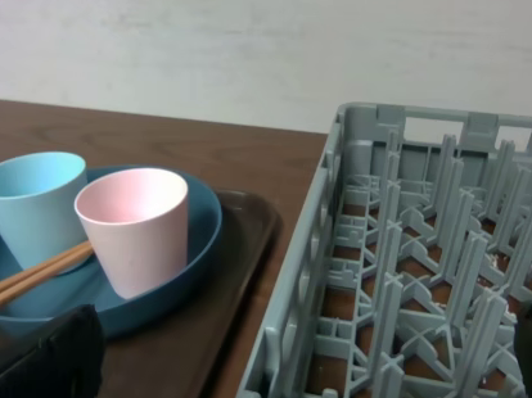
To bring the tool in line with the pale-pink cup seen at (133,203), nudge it left.
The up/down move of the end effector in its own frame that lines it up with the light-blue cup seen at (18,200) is 56 mm down.
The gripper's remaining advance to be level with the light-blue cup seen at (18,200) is 183 mm.
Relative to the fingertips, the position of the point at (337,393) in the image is lower.
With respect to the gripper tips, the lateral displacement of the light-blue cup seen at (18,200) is 195 mm to the left.
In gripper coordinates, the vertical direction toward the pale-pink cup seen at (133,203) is down.
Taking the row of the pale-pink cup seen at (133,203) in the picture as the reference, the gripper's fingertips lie below it.
